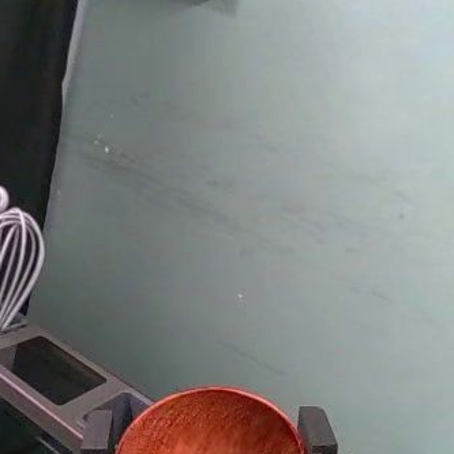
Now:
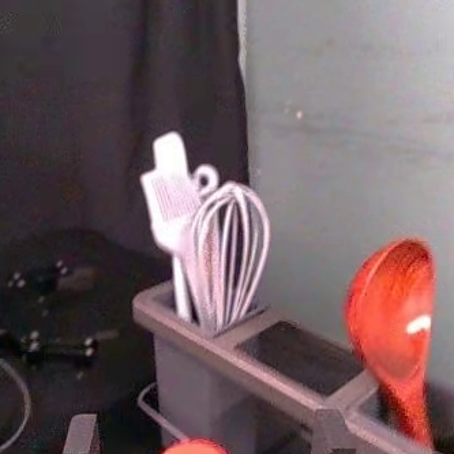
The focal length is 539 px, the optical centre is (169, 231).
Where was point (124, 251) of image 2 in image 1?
out of view
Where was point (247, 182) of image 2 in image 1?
[44, 201]
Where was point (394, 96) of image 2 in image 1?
[188, 156]
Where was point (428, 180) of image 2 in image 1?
[201, 234]
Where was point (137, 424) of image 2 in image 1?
out of view
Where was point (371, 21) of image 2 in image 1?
[182, 87]
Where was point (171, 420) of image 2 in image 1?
out of view
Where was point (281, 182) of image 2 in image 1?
[78, 206]
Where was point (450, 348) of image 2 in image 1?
[191, 381]
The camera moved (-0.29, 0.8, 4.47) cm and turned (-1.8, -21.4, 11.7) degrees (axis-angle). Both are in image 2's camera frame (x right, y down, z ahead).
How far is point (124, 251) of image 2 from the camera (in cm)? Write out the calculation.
Match in image 1: out of view, so can't triangulate
Depth by eye ≈ 86.6 cm
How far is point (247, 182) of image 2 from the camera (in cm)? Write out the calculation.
Match in image 1: (44, 201)
Lens distortion: small
With the camera's turn undone = (44, 201) rotated by (1.8, 21.4, -11.7) degrees = (241, 190)
Shift in y = 190 − 182 = 8 px, too small to triangulate
Depth by eye ≈ 100.7 cm
